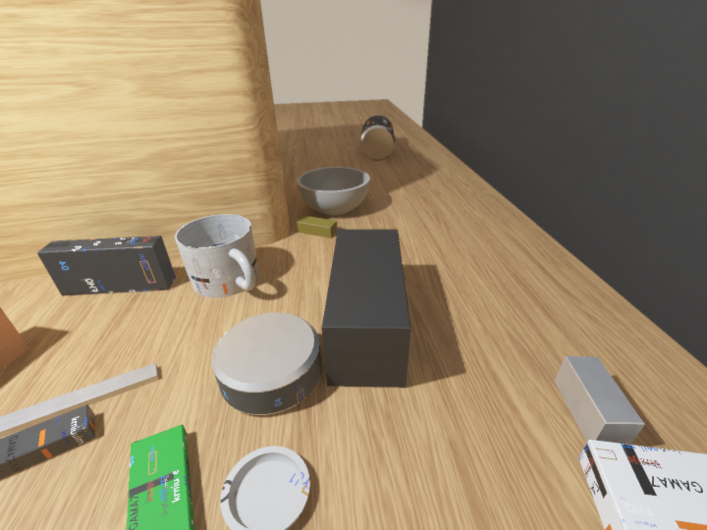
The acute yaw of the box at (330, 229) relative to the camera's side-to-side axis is 22°.
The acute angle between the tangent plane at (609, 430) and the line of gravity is 0°.
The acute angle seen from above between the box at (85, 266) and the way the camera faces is 87°.
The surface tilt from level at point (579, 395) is 90°.
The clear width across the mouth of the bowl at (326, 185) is 10 cm.
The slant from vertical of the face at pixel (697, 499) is 90°.
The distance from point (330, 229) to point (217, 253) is 17 cm.
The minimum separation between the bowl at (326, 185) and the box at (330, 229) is 2 cm.
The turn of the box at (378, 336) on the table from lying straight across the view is 88°.
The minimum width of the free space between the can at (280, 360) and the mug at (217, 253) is 5 cm.
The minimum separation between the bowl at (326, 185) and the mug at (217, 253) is 13 cm.
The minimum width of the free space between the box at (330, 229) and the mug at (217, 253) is 9 cm.
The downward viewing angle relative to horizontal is 33°.
